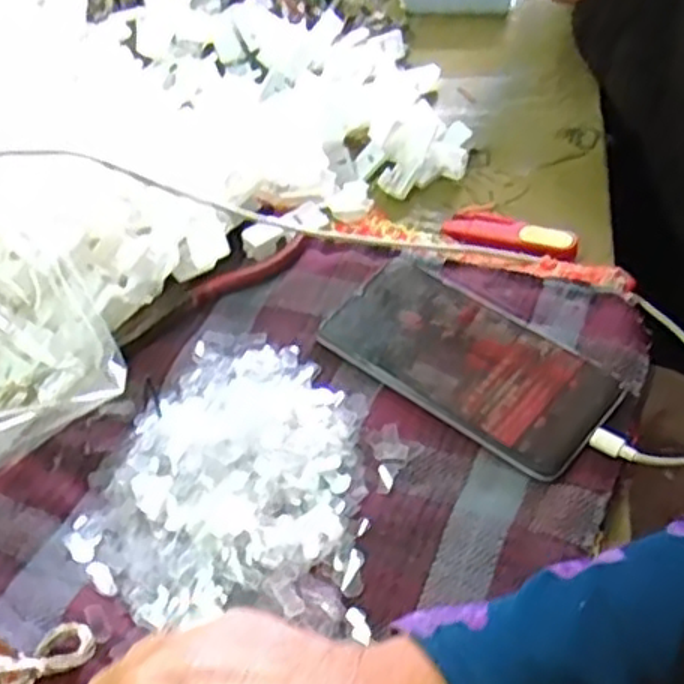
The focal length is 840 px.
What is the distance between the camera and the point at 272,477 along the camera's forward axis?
417 millimetres

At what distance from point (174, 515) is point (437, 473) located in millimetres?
129

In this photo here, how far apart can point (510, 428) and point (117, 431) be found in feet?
0.681

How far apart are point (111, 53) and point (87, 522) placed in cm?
36.1

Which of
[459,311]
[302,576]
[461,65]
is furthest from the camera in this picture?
[461,65]

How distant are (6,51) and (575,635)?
1.833 feet

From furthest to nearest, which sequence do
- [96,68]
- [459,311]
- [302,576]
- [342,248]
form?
1. [96,68]
2. [342,248]
3. [459,311]
4. [302,576]

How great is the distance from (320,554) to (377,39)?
0.436 meters

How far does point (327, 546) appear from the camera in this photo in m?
0.395

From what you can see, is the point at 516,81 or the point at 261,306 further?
the point at 516,81

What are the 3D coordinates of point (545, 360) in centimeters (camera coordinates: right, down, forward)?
(10.8, 1.0, 43.9)

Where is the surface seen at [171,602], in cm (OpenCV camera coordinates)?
(-7.8, 12.0, 38.9)

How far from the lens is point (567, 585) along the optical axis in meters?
0.315

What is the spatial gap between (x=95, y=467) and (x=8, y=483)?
4.1cm

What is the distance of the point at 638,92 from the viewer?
575 millimetres

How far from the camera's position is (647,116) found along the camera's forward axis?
0.575 metres

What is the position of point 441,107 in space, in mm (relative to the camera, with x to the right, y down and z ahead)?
(76, -172, 642)

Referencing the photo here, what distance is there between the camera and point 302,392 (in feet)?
1.499

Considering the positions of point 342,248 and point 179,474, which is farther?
point 342,248

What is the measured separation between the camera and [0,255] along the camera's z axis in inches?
19.82

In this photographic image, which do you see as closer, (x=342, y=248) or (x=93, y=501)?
(x=93, y=501)

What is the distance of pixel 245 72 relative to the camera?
0.658 metres

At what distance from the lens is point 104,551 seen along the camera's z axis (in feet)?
1.350
